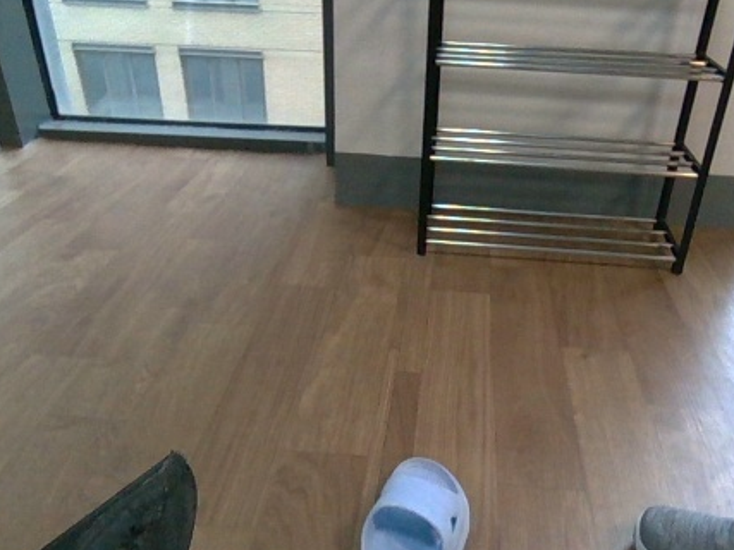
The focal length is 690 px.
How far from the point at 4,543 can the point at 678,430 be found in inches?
31.45

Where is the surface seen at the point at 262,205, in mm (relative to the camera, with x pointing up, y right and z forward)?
(153, -232, 1572)

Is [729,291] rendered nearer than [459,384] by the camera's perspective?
No

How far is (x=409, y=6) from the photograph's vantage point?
129.8 cm

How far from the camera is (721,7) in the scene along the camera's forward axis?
4.077ft

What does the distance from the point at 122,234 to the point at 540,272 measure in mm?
834

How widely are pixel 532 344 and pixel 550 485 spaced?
301 millimetres

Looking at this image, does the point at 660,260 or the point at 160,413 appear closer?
the point at 160,413

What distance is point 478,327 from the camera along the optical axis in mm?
1085

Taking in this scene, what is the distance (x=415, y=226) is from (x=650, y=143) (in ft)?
1.655

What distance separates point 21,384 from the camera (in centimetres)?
96.4

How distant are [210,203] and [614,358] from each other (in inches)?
38.18

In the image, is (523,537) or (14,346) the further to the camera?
(14,346)

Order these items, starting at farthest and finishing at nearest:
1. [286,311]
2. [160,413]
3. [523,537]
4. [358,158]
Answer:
[358,158] → [286,311] → [160,413] → [523,537]

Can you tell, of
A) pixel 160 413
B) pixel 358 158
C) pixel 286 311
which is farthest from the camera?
pixel 358 158

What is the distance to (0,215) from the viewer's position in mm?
1526

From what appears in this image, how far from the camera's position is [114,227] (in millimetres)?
1463

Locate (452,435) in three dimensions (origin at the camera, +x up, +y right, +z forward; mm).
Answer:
(-204, 109, 850)

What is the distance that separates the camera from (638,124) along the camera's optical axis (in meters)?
1.370

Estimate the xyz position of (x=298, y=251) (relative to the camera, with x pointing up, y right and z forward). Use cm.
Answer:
(4.2, -13.1, 134.4)

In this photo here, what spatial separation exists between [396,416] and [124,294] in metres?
0.568

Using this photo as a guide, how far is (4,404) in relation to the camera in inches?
36.45

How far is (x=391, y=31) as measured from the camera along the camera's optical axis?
1333 millimetres
